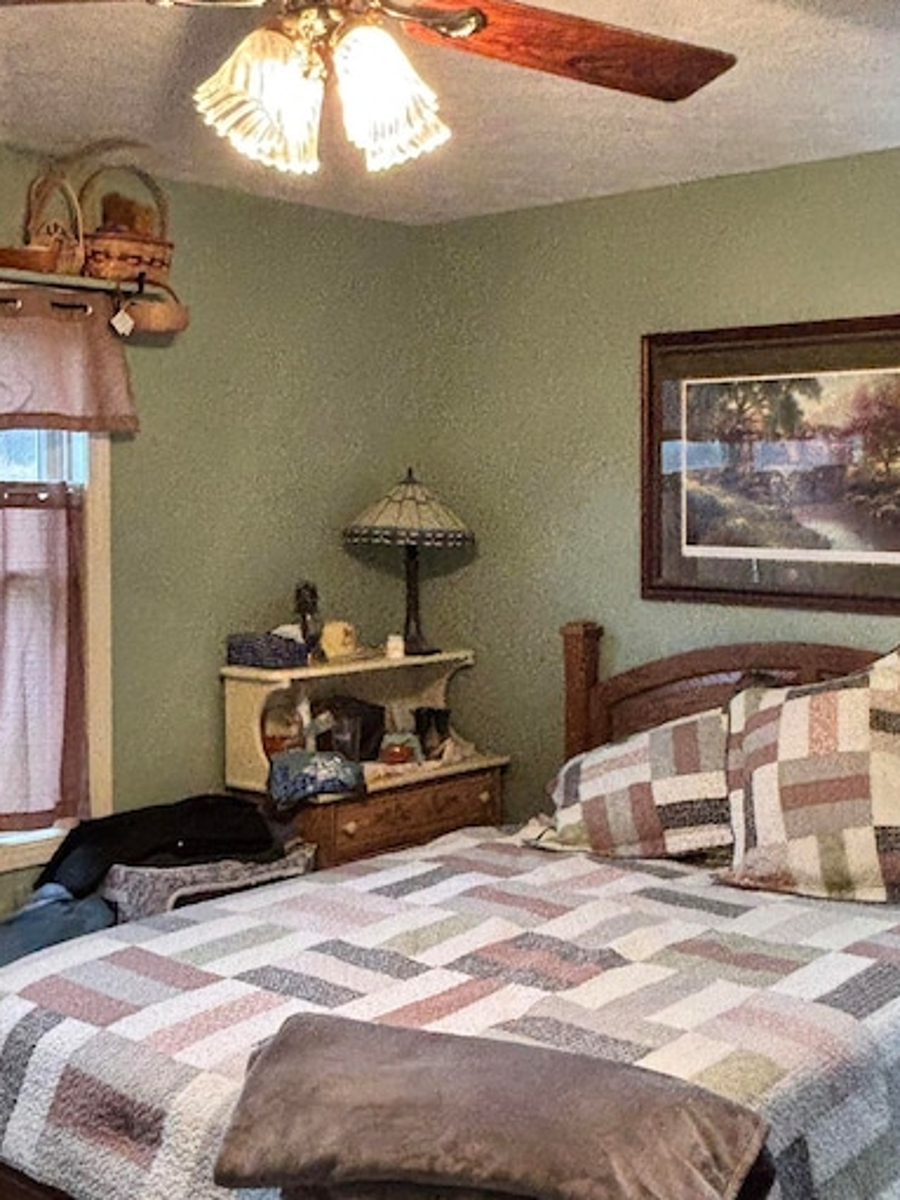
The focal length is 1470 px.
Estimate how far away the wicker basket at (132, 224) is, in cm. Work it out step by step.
Edges: (120, 162), (120, 287)
True size ≈ 31.8 cm
Size in the image = 287 - 162 = 125 px
Distance from the camera = focal length · true size / size in the image = 1470 · 31.8 / 125 = 374.0 cm
